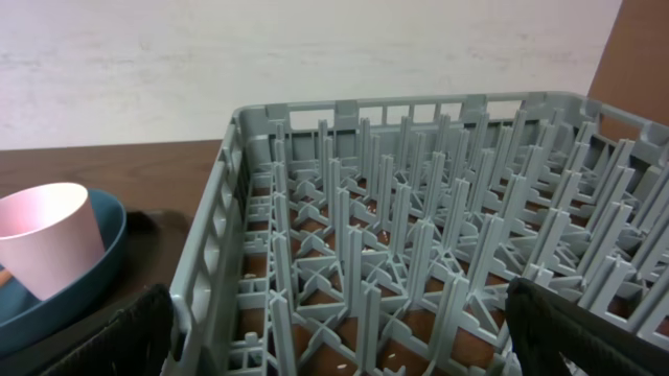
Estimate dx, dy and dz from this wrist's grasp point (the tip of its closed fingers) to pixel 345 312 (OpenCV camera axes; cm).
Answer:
(1.1, 6.6, 17.5)

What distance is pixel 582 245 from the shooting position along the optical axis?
0.327 metres

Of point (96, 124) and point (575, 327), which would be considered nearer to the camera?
point (575, 327)

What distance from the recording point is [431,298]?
0.282m

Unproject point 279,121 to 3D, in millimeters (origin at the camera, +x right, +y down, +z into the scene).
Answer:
(-70, -88, 460)

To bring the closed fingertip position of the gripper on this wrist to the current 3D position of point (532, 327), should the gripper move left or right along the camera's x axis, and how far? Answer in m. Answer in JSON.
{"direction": "right", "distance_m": 0.050}

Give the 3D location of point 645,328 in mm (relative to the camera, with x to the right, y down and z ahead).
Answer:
(230, 104, 246)

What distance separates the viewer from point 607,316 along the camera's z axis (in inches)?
10.30

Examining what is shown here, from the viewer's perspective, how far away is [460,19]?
21.26 inches

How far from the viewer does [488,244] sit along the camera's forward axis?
25.8cm

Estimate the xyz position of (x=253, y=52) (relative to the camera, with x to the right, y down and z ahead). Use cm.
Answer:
(-12.3, -21.2, 53.6)

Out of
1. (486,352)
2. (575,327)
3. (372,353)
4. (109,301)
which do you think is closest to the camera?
(575,327)

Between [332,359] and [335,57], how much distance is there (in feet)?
1.486

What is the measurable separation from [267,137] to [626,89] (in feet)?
1.930

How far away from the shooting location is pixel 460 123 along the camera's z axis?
1.551 ft

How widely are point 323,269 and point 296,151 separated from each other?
22.1cm

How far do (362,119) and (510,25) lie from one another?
32.1cm

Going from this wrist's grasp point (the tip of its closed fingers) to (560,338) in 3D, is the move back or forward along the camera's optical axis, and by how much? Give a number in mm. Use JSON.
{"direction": "back", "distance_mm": 22}

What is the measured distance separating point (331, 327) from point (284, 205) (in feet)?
0.336

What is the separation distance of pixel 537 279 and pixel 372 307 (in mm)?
102

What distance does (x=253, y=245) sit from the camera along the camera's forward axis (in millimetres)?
342

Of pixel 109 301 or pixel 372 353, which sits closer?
pixel 372 353

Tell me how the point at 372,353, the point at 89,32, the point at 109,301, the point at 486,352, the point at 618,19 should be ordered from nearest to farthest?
the point at 372,353 → the point at 486,352 → the point at 109,301 → the point at 89,32 → the point at 618,19

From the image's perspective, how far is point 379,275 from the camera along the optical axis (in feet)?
0.983

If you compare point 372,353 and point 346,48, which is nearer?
point 372,353

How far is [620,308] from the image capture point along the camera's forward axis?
0.285 m

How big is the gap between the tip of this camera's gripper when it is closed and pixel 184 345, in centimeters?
12.6
